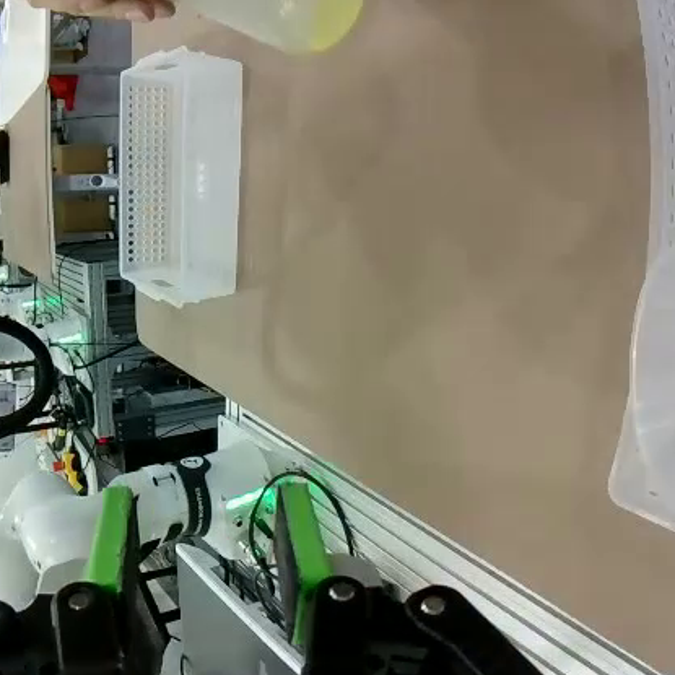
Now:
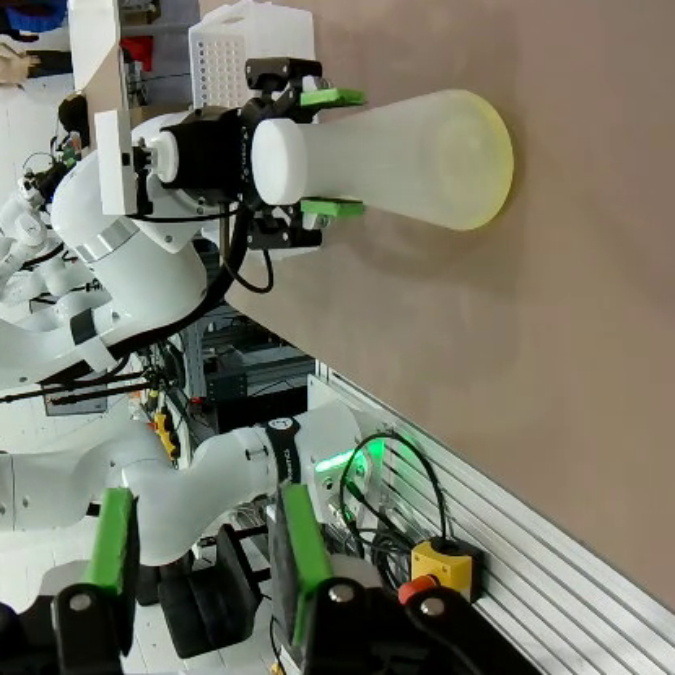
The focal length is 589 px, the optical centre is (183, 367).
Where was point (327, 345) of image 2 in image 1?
[240, 384]
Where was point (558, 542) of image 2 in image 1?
[466, 572]
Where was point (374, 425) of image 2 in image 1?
[283, 464]
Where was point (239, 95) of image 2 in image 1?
[164, 140]
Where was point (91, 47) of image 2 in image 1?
[19, 83]
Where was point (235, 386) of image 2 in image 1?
[143, 426]
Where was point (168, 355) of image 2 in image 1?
[77, 394]
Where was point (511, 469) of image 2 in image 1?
[418, 501]
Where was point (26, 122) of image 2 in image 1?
out of view
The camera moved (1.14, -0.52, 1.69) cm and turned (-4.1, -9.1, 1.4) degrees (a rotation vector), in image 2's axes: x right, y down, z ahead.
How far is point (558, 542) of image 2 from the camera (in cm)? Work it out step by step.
Match in image 1: (466, 572)
Lens distortion: too large to triangulate
Depth ≈ 50.9 cm
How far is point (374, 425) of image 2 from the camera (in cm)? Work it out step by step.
Match in image 1: (283, 464)
Lens distortion: too large to triangulate
Depth ≈ 84.4 cm
